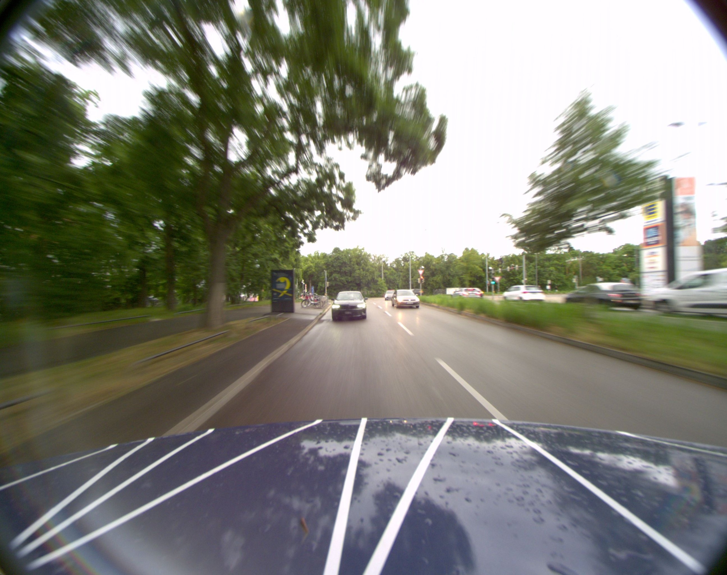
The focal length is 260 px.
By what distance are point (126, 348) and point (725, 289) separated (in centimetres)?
1825

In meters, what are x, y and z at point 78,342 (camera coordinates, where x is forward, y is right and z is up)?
(7.14, -8.01, -1.46)

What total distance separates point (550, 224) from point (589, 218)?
2947mm

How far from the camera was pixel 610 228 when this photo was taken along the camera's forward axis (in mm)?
6992

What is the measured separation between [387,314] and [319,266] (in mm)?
57157

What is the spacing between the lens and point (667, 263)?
65.1 feet

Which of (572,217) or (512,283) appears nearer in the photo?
(572,217)

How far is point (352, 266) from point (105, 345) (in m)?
62.6

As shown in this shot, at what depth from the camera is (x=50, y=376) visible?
4426mm

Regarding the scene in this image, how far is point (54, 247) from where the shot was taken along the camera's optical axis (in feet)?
45.7

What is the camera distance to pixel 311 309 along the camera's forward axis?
60.9 ft

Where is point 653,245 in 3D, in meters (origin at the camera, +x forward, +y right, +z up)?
(20.47, 23.10, 3.60)

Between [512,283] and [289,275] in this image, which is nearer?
[289,275]

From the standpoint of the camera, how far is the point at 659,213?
65.8 feet

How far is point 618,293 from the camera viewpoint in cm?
1255

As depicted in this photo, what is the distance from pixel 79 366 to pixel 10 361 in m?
1.81

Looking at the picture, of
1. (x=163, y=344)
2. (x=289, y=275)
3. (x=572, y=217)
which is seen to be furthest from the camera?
(x=289, y=275)

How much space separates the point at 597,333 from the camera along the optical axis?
6.80m

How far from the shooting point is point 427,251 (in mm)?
75913

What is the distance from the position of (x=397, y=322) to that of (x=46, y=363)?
10.6m

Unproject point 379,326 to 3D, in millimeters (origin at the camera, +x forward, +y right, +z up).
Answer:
(11155, 653, -1580)

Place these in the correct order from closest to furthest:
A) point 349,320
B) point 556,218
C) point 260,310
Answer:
point 556,218, point 349,320, point 260,310

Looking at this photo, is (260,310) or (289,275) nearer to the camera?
(289,275)
